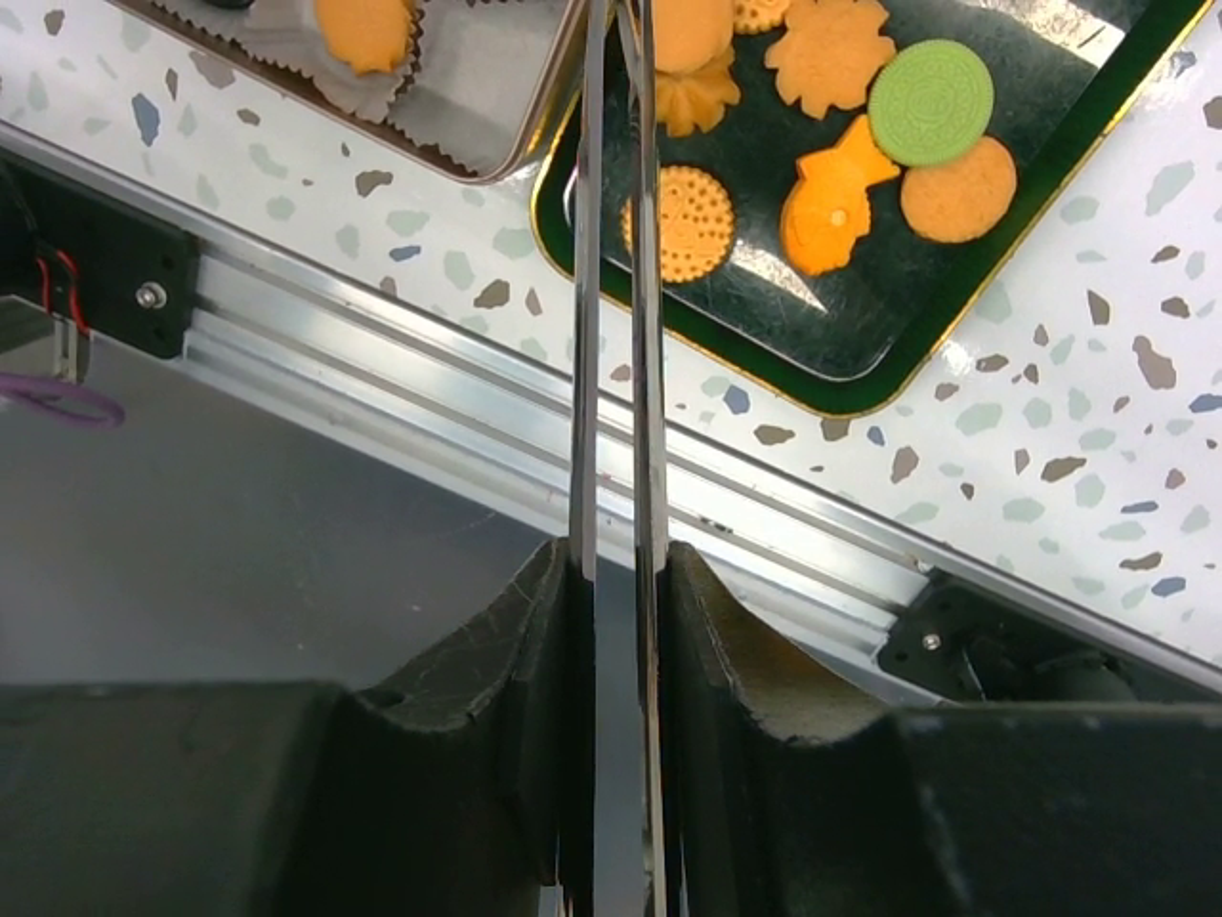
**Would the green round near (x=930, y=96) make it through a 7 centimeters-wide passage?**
yes

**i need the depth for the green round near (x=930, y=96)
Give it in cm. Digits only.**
27.9

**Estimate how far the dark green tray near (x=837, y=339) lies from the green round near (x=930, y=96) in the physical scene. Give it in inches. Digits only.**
4.1

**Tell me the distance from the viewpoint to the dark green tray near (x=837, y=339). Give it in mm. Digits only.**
344

